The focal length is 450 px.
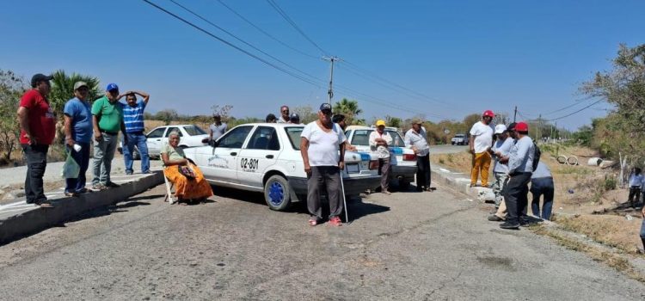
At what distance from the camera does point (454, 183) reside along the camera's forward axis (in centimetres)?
1162

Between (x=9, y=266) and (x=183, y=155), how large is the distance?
415cm

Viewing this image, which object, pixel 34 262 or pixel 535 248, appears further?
pixel 535 248

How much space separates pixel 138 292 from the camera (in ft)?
12.7

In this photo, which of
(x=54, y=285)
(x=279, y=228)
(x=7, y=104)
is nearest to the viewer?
(x=54, y=285)

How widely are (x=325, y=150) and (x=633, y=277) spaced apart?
12.9 ft

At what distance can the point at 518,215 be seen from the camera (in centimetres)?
701

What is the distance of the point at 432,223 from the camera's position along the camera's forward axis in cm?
723

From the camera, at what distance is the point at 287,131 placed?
7711 mm

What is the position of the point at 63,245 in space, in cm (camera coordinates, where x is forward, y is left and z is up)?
(527, 303, -111)

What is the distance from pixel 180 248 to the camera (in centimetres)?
518

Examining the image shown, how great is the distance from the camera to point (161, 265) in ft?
15.1

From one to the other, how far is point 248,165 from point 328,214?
5.45ft

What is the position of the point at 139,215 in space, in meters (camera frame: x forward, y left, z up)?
(6.91, 2.80, -0.99)

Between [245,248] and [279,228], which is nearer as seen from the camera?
[245,248]

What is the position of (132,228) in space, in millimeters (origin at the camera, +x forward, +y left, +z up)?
(6105, 2574, -1052)

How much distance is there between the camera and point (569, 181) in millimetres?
25406

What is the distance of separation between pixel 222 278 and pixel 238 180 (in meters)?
3.87

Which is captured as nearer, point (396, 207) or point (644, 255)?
point (644, 255)

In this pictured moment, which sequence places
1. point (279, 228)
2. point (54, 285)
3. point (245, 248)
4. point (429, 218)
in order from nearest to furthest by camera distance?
point (54, 285)
point (245, 248)
point (279, 228)
point (429, 218)

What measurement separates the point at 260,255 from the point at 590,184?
75.6 feet

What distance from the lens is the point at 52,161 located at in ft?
53.0

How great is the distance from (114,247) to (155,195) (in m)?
3.68
